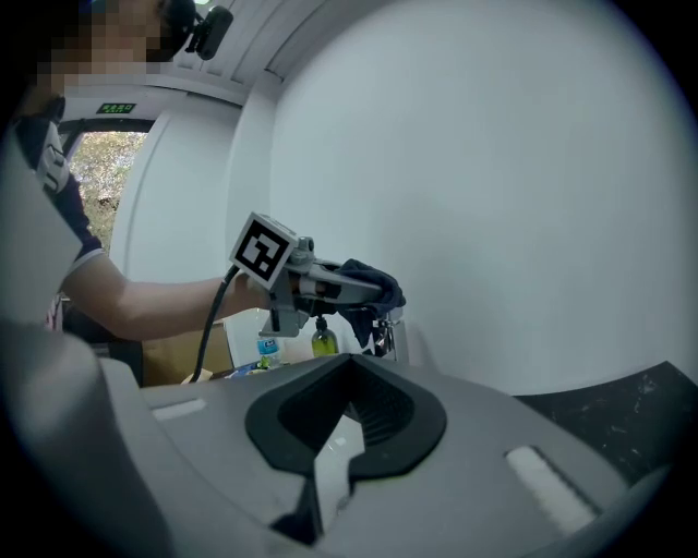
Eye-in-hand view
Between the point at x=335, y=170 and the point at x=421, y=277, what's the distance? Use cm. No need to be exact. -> They're about 37 centimeters apart.
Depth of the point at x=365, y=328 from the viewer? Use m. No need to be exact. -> Depth: 0.22 meters.
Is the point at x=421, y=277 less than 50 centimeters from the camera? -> Yes.
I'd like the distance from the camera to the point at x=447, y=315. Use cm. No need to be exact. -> I'd estimate 26 centimeters.
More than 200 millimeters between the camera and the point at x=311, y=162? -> Yes.
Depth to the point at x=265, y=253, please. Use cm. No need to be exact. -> Somewhere near 16 centimeters.
